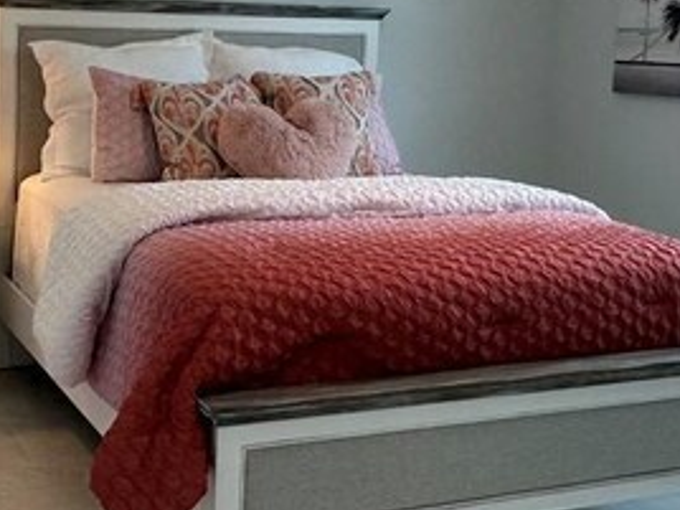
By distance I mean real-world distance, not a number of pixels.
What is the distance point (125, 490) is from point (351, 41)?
104 inches

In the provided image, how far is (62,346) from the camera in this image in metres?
2.89

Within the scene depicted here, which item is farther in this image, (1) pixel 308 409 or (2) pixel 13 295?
(2) pixel 13 295

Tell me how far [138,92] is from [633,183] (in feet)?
7.31

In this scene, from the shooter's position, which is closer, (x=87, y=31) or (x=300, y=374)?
(x=300, y=374)

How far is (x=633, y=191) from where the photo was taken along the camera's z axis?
4.83m

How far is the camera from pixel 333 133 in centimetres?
370

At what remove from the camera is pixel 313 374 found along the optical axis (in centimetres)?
245

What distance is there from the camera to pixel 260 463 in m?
2.37

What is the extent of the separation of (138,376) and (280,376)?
32 cm

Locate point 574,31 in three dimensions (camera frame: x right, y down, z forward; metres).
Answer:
(1.03, -1.00, 5.05)

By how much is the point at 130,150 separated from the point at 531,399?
5.17ft

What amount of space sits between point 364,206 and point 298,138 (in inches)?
20.8

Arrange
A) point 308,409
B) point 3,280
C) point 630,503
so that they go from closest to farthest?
1. point 308,409
2. point 630,503
3. point 3,280

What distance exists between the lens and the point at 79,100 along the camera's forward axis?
3.78 m

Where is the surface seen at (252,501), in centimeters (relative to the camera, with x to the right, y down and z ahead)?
(-19, 51, 238)

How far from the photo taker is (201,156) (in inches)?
141

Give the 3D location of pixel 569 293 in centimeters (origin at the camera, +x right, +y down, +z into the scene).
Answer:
(54, 8, 276)

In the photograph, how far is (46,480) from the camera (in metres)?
3.19

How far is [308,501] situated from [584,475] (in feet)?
2.42

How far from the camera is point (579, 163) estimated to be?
5.10m

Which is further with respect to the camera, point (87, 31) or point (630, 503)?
point (87, 31)

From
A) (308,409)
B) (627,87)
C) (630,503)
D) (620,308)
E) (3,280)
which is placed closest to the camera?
(308,409)
